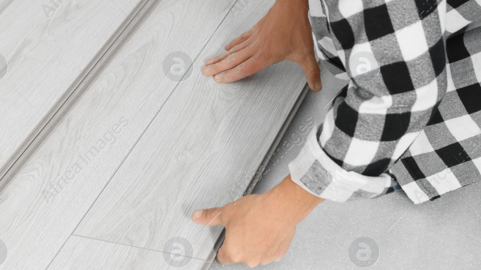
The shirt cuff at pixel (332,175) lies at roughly 92.2 cm from the camera.
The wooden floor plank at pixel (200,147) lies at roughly 115.6 cm from the camera.
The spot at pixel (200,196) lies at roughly 111.7 cm from the camera.
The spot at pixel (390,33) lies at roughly 83.4 cm from the camera.
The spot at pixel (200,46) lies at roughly 125.9 cm from the camera.
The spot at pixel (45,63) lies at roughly 118.6 cm from the camera.
